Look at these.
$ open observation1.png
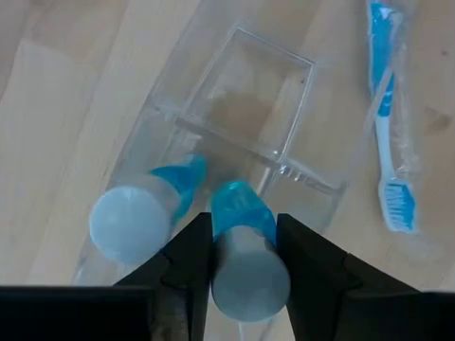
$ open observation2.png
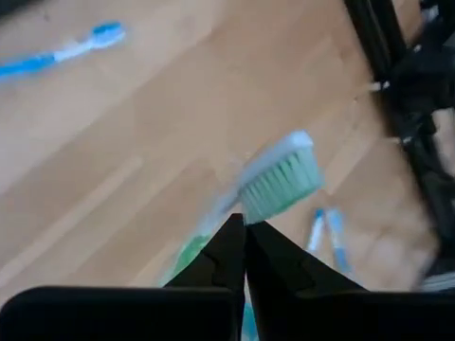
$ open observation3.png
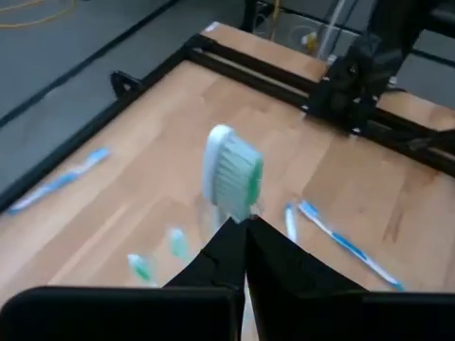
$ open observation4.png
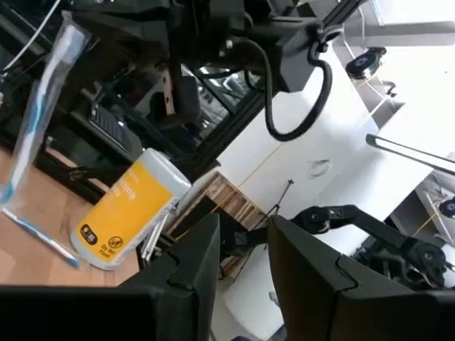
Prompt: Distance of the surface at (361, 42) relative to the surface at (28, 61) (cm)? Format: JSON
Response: {"value_cm": 334}

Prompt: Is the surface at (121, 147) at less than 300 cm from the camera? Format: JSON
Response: {"value": true}

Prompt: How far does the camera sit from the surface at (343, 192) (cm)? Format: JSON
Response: {"value_cm": 354}

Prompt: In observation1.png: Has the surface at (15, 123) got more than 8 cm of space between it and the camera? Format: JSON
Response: {"value": true}

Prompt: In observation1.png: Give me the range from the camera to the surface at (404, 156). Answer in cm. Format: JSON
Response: {"value_cm": 18}

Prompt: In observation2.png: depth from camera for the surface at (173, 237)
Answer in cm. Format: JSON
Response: {"value_cm": 32}

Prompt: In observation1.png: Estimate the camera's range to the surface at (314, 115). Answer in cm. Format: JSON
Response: {"value_cm": 17}

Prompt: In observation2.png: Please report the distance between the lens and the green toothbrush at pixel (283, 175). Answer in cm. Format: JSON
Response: {"value_cm": 9}

